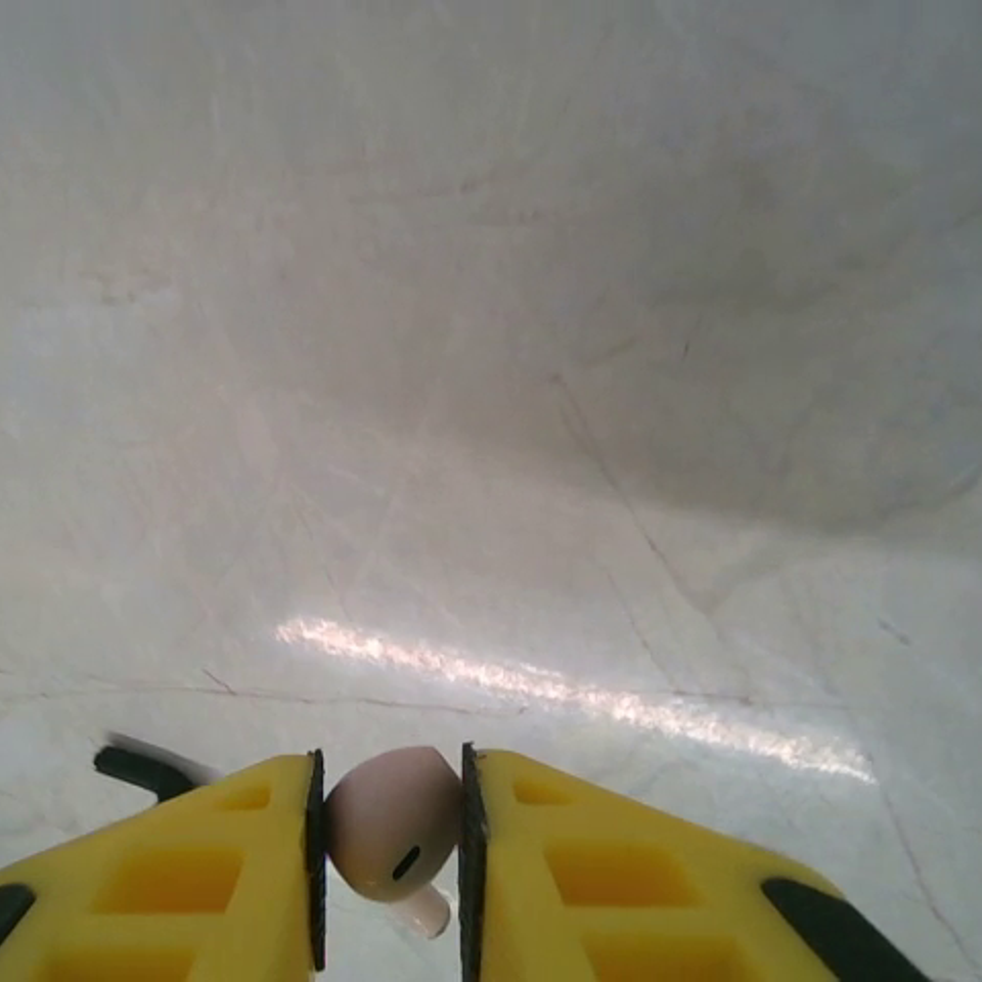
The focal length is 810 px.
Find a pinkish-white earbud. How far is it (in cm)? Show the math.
Position in the image: (395, 807)
Opposite edges: (385, 901), (398, 750)
Size in the image = √((398 − 385)² + (901 − 750)²) = 152 px
Physical size ≈ 1.5 cm
Depth = focal length × physical size / size in the image = 810 × 1.5 / 152 = 8.0 cm
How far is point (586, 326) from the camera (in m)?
0.117
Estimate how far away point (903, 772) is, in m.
0.119
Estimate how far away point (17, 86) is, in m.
0.141
